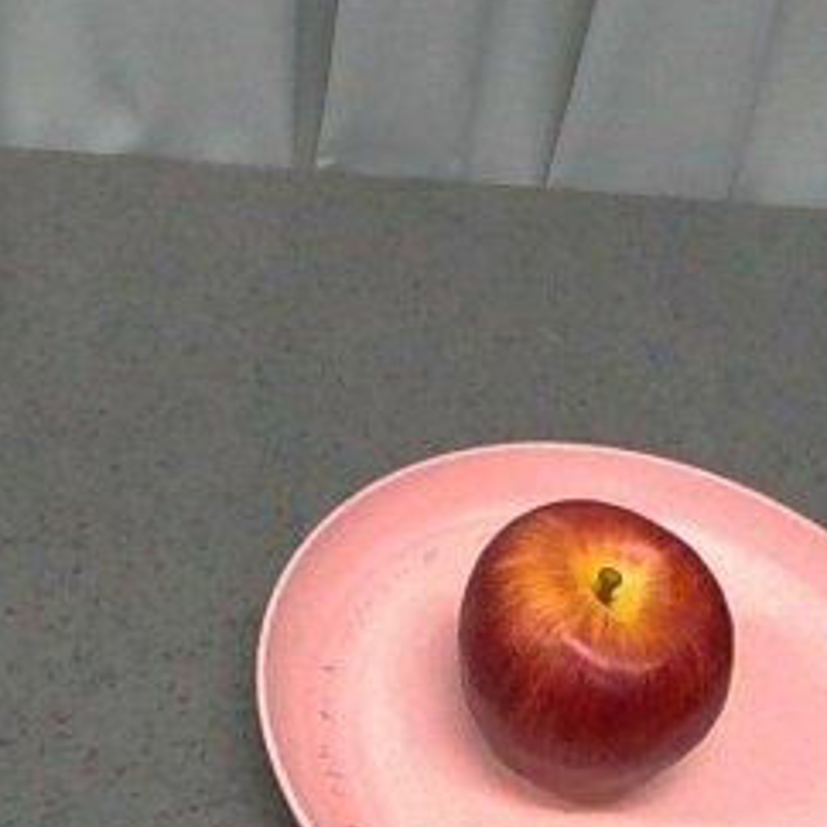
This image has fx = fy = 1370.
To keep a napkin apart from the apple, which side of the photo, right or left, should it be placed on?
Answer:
left
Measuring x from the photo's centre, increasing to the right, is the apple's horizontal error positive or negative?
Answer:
positive
